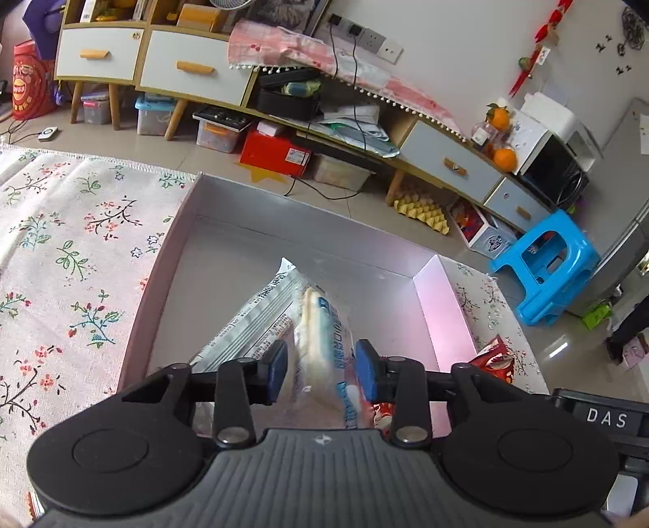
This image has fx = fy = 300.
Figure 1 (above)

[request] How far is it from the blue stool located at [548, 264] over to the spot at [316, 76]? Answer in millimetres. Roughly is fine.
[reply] That's roughly 1407 millimeters.
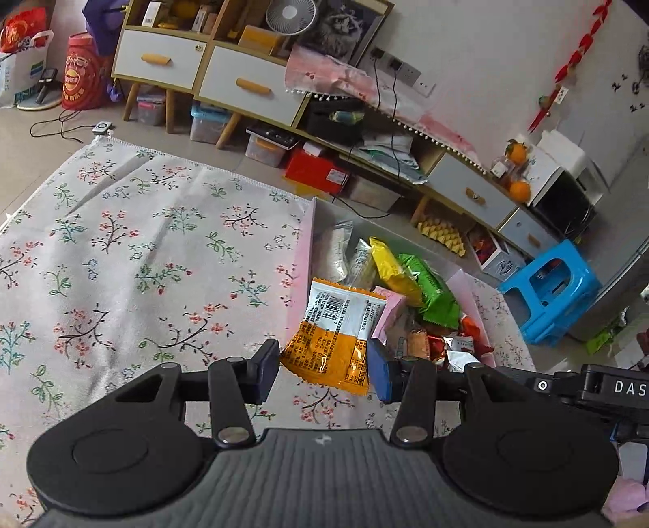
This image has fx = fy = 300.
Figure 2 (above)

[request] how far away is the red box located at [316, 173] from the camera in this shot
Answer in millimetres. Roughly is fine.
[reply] It's about 1082 millimeters away.
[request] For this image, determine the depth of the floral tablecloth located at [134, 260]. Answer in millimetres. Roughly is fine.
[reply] It's 234 millimeters away.
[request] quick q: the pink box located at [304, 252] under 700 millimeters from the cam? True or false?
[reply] True.
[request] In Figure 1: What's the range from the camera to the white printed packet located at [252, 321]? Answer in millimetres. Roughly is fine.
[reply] I'd estimate 172 millimeters.
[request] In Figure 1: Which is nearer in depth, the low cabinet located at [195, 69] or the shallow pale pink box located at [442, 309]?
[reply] Should be the shallow pale pink box.
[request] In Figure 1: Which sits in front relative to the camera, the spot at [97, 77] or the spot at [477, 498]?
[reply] The spot at [477, 498] sits closer.
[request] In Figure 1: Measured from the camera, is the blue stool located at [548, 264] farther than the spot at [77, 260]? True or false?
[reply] True.
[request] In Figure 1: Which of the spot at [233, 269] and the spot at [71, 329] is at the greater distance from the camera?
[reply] the spot at [233, 269]
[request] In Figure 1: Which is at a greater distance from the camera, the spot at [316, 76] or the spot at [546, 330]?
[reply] The spot at [546, 330] is further.
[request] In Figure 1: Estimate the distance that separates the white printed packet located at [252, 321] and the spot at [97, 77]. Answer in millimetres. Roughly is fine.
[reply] It comes to 1072 millimeters.
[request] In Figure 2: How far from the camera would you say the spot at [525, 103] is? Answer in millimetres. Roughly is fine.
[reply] 1020 millimeters.
